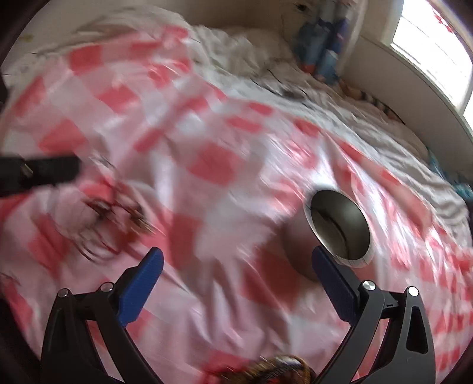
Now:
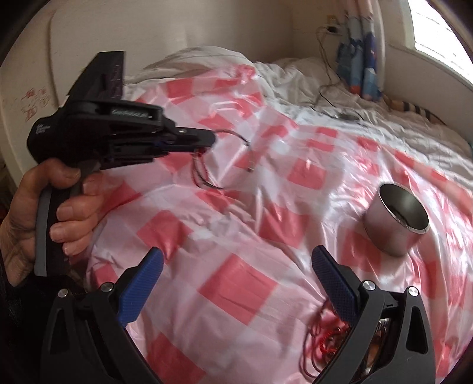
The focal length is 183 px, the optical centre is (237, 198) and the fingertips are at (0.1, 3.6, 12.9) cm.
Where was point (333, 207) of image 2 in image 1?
[242, 211]
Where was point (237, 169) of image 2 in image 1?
[133, 153]
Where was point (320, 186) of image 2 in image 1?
[229, 180]
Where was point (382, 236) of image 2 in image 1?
[304, 259]
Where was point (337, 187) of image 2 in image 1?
[252, 182]
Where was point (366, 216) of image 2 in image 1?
[288, 227]
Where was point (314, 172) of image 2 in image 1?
[225, 160]
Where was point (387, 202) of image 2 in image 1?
[320, 209]
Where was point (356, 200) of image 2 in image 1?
[277, 202]
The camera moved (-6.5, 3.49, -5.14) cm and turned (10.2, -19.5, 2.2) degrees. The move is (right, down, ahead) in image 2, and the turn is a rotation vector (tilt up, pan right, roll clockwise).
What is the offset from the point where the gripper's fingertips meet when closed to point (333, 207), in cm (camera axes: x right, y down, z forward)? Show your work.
Match in image 1: (242, 211)
Lens distortion: noticeable, but triangulation still works here
With the camera's turn undone = (242, 211) rotated by (-10.2, 19.5, -2.2) degrees = (310, 246)
Shift in y = 246 − 207 = 39 px
Pixels from centre = 246 − 198 = 48 px
Depth = (focal length × move down − pixels from centre × move ahead) / shift = (183 × 3.49 − 48 × (-5.14)) / 39 = (638.67 − (-246.72)) / 39 = 885.39 / 39 = 22.7 cm
Right of the camera ≈ 13.3 cm
Down from the camera ≈ 1.2 cm
From the fingertips = (right, down, depth) − fingertips = (13.3, 1.2, 22.7) − (0.1, 3.6, 12.9) = (13.2, -2.4, 9.8) cm
Between the fingers? no
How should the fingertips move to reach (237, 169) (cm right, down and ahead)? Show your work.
Match in image 1: (133, 153)
Lens distortion: too large to triangulate
Estimated depth ≈ 32.2 cm
Right of the camera = (x − centre x) × depth / focal length = (237 − 237) × 32.2 / 183 = 0.0 cm
Down from the camera = (y − centre y) × depth / focal length = (169 − 198) × 32.2 / 183 = -5.1 cm
From the fingertips = (right, down, depth) − fingertips = (0.0, -5.1, 32.2) − (0.1, 3.6, 12.9) = (-0.1, -8.7, 19.3) cm
Between the fingers? no
